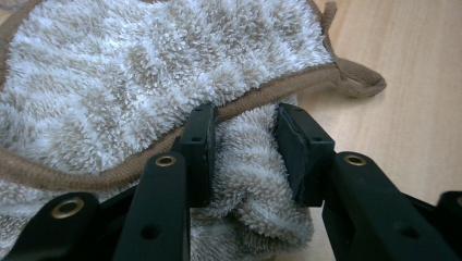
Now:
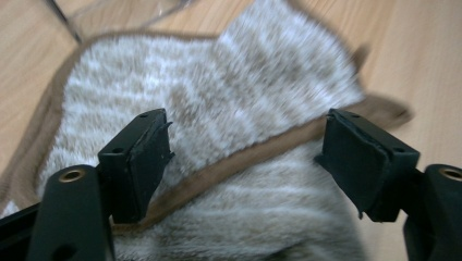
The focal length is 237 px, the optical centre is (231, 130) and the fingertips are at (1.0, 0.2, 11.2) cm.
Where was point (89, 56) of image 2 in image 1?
[40, 12]
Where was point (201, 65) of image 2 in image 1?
[160, 25]
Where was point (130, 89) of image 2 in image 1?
[86, 51]
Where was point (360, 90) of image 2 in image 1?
[327, 52]
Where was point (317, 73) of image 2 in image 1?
[282, 31]
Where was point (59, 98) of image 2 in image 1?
[3, 55]
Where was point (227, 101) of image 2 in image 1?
[190, 63]
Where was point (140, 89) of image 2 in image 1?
[97, 51]
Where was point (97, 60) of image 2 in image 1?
[49, 18]
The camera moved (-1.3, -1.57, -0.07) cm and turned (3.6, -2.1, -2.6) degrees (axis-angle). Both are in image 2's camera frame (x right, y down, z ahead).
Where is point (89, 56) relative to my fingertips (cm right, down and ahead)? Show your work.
Match in image 1: (40, 12)
Lens distortion: small
Corrected for the turn = (40, 12) rotated by (-3.6, 2.1, 2.6) degrees = (64, 25)
Shift in y = 25 − 56 = -31 px
Pixels from centre = 25 − 130 = -105 px
Depth = (focal length × move down − pixels from centre × move ahead) ÷ shift = (237 × (-1.57) − (-105) × (-0.07)) ÷ (-31) = (-372.09 − 7.35) ÷ (-31) = -379.44 ÷ (-31) = 12.2 cm
Right of the camera = (x − centre x) × depth ÷ focal length = (89 − 231) × 12.2 ÷ 237 = -7.3 cm
Down from the camera = (y − centre y) × depth ÷ focal length = (56 − 130) × 12.2 ÷ 237 = -3.8 cm
Offset = (right, down, depth) − fingertips = (-7.3, -3.8, 12.2) − (1.0, 0.2, 11.2) = (-8.3, -4.0, 1.0) cm
Between the fingers? no
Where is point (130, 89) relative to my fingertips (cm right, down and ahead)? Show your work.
Match in image 1: (86, 51)
Lens distortion: small
Corrected for the turn = (86, 51) rotated by (-3.6, 2.1, 2.6) degrees = (104, 63)
Shift in x = 104 − 130 = -26 px
Pixels from centre = 104 − 231 = -127 px
Depth = (focal length × move right − pixels from centre × move ahead) ÷ shift = (237 × (-1.3) − (-127) × (-0.07)) ÷ (-26) = (-308.1 − 8.89) ÷ (-26) = -316.99 ÷ (-26) = 12.2 cm
Right of the camera = (x − centre x) × depth ÷ focal length = (130 − 231) × 12.2 ÷ 237 = -5.2 cm
Down from the camera = (y − centre y) × depth ÷ focal length = (89 − 130) × 12.2 ÷ 237 = -2.1 cm
Offset = (right, down, depth) − fingertips = (-5.2, -2.1, 12.2) − (1.0, 0.2, 11.2) = (-6.2, -2.3, 1.0) cm
Between the fingers? no
